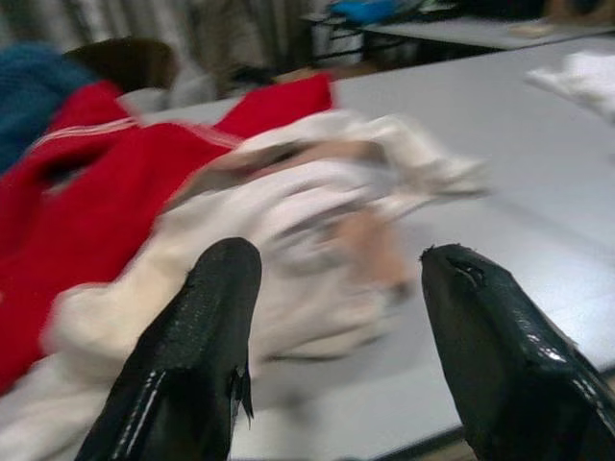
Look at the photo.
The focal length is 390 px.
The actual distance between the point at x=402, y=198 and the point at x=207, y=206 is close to 17.9 centimeters.
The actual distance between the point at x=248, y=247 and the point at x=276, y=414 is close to 12.1 centimeters.
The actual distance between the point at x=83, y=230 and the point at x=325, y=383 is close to 17.2 centimeters.
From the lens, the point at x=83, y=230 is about 23.8 centimeters away.
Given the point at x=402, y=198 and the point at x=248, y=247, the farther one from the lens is the point at x=402, y=198.
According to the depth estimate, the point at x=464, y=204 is 33.5 centimeters from the camera.
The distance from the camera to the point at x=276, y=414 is 18.4 centimeters.
